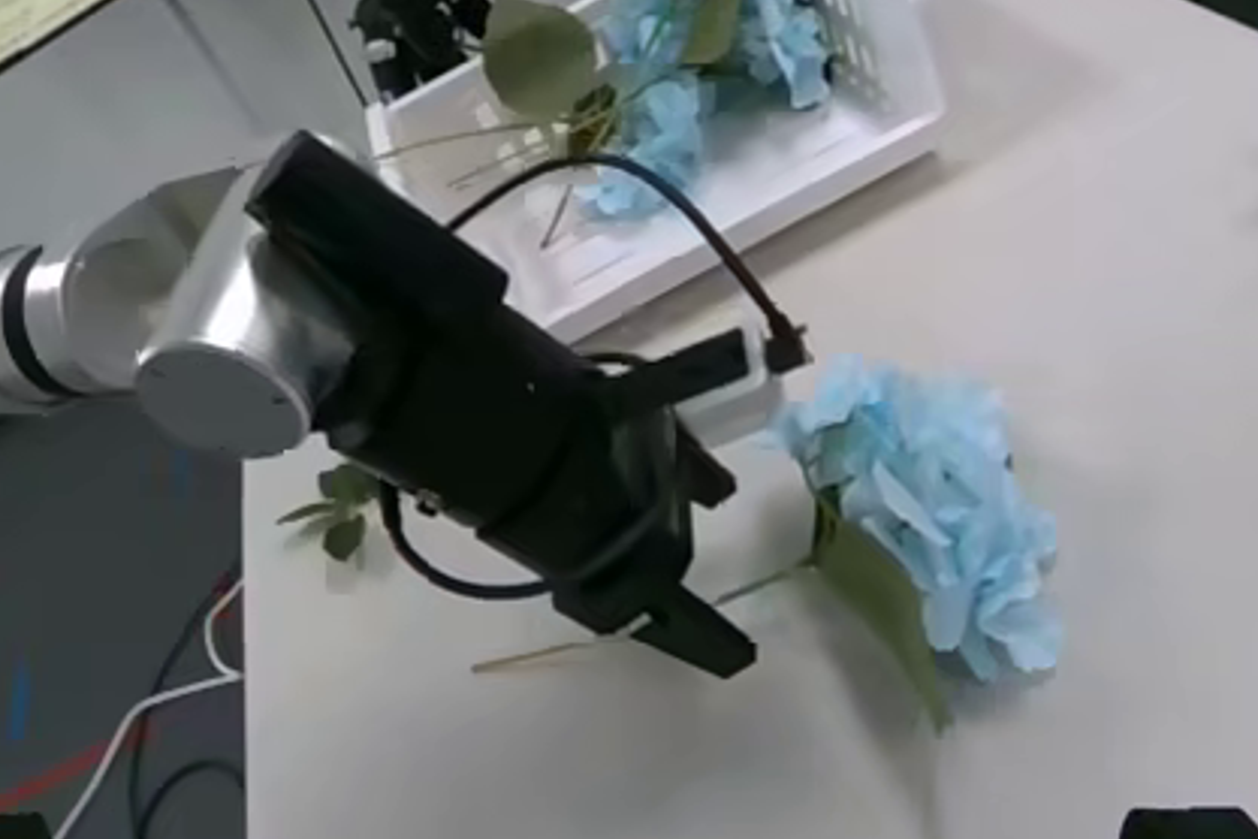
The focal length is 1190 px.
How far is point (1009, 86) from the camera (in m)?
0.81
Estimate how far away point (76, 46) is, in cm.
234.7
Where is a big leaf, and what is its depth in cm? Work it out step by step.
Pixel: (529, 58)
Opposite edges: (541, 4), (541, 122)
Size in the image = 122 − 4 = 118 px
Real size ≈ 9.1 cm
Distance = focal length × real size / size in the image = 1190 × 9.1 / 118 = 91.8 cm
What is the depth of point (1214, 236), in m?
0.62
